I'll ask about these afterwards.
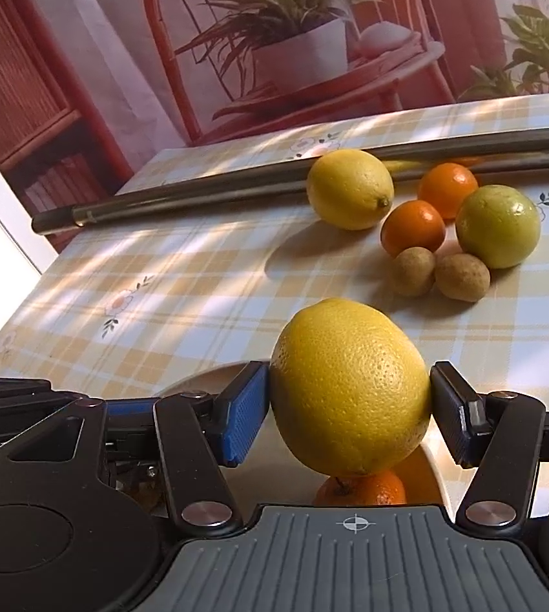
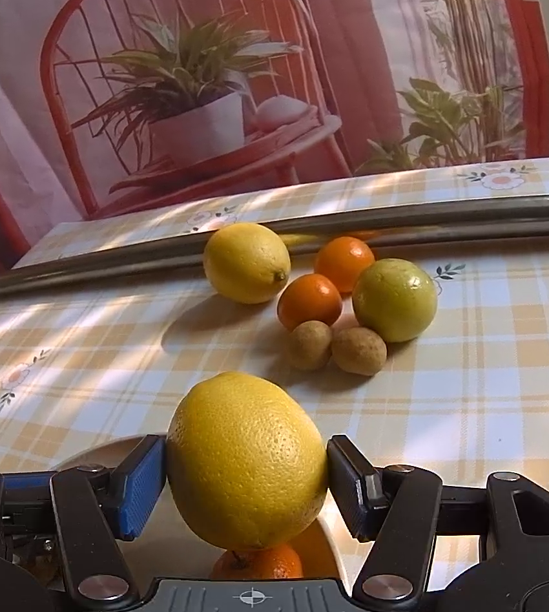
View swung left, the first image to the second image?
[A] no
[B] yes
A
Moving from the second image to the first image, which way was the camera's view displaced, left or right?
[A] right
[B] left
B
